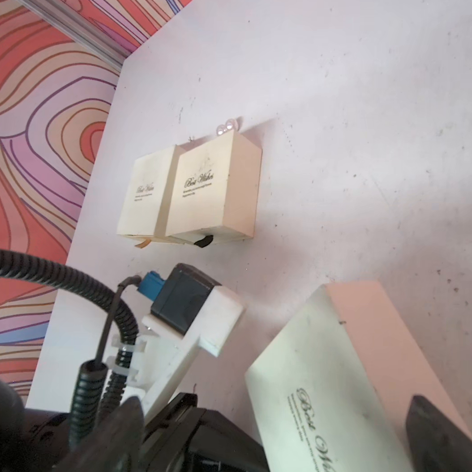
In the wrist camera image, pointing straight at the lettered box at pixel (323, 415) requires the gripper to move down.
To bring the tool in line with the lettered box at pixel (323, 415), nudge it right.
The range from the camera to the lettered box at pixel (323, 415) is 4.5 inches.
